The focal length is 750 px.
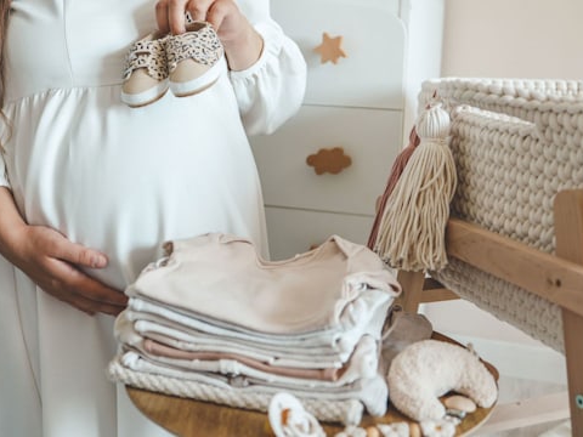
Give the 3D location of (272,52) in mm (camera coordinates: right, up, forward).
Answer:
(-25, 223, 1015)

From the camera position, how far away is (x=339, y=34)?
126 cm

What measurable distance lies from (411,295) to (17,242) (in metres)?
0.52

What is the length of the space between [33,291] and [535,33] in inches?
43.8

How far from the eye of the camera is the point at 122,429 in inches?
37.0

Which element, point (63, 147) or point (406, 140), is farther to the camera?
point (406, 140)

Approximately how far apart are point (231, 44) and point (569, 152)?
440 millimetres

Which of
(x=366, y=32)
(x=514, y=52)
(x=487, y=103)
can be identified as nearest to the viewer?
(x=487, y=103)

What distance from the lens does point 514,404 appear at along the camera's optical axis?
1053 millimetres

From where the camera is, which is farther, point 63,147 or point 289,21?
point 289,21

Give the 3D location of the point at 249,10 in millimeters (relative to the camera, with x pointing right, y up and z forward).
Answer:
(-57, 282, 1018)

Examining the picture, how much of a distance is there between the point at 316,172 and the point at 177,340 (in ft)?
2.07

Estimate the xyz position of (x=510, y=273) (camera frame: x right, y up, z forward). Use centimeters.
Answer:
(23, -6, 80)

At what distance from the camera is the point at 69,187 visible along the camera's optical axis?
93 cm

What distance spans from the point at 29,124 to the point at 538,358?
4.06 ft

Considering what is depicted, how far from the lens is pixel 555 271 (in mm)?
724

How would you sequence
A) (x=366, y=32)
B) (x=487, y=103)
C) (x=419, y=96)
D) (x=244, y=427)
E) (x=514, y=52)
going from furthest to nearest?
(x=514, y=52) > (x=366, y=32) > (x=419, y=96) > (x=487, y=103) > (x=244, y=427)

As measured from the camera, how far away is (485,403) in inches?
28.0

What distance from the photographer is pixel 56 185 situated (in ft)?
3.11

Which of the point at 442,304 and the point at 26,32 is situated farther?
the point at 442,304

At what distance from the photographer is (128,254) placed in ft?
3.03

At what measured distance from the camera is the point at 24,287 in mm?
1009

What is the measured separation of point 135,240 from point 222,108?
0.21 m
